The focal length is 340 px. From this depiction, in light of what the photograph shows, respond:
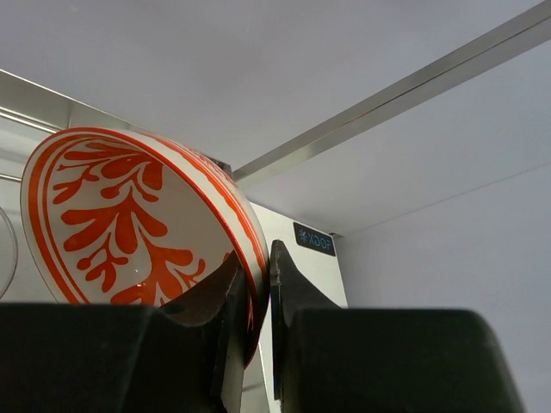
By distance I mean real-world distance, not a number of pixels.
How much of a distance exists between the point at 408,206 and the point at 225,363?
48.5cm

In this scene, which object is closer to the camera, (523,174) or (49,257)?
(49,257)

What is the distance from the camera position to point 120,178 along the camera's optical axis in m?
0.160

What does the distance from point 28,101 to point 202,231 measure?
0.113m

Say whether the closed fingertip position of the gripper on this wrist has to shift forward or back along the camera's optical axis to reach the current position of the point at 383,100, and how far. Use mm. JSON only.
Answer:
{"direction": "forward", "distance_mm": 50}

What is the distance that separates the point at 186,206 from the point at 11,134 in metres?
0.149

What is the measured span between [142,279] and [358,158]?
27.4 centimetres

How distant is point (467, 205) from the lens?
488 mm

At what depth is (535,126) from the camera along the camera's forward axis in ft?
1.181

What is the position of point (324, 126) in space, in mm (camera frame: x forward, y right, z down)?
(222, 32, -56)

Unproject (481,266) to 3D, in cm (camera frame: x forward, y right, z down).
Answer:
(45.9, 28.2, 7.5)

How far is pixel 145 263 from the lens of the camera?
0.172 meters

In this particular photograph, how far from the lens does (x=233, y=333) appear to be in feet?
0.299

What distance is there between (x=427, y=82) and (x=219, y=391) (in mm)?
186

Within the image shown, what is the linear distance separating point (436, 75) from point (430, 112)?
149mm

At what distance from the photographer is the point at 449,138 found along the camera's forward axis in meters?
0.359

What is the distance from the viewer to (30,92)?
6.53 inches

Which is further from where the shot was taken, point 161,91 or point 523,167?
point 523,167

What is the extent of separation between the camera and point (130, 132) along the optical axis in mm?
122

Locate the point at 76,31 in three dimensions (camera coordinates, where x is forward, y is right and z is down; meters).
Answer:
(0.209, -0.125, -0.113)

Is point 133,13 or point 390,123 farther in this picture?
point 390,123

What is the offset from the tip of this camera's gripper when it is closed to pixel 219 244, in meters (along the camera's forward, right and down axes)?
(0.007, -0.020, -0.001)

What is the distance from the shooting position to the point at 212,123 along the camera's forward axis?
0.980 feet

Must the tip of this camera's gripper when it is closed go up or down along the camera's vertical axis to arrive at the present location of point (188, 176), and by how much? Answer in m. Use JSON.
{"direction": "up", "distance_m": 0.028}

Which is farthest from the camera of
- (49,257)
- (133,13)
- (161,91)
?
(161,91)

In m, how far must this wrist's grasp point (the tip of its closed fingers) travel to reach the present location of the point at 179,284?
0.051

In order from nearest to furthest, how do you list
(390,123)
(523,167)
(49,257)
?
(49,257), (390,123), (523,167)
